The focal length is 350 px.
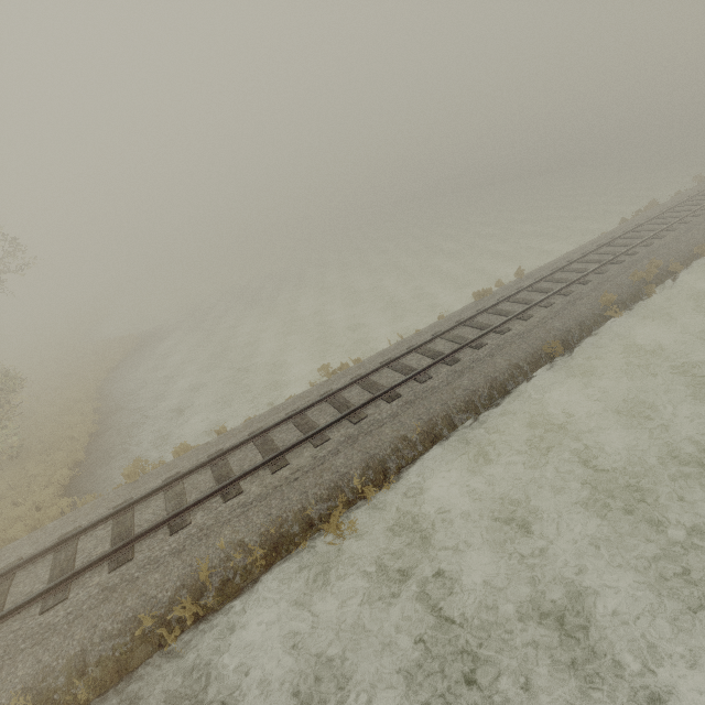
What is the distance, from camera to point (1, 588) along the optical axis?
864 centimetres

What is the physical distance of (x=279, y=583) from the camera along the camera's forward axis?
809 cm

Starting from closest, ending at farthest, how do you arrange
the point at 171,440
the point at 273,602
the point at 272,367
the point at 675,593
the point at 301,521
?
1. the point at 675,593
2. the point at 273,602
3. the point at 301,521
4. the point at 171,440
5. the point at 272,367

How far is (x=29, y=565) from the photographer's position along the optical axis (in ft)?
30.1

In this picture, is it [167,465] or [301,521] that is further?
[167,465]

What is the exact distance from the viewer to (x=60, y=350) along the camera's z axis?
32.8 metres

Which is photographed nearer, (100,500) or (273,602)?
(273,602)

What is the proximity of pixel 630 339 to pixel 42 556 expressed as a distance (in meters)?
20.2

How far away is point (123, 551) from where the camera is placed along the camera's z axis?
8.71 meters

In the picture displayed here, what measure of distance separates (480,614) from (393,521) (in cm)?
272

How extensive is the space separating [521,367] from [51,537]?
15.3 metres

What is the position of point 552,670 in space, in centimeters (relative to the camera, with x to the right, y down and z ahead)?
(326, 518, 575)

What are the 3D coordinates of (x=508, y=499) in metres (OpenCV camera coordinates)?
(3.87, 3.65, 8.76)

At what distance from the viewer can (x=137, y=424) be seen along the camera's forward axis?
16516mm

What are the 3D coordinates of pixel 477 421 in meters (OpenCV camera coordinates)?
(3.91, 2.15, 11.02)

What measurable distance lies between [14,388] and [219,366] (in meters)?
8.79

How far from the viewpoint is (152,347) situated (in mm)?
27422

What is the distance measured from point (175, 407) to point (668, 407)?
19.2m

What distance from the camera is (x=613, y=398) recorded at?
36.3ft

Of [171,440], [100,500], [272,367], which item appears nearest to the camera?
[100,500]

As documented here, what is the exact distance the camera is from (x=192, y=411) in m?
16.5
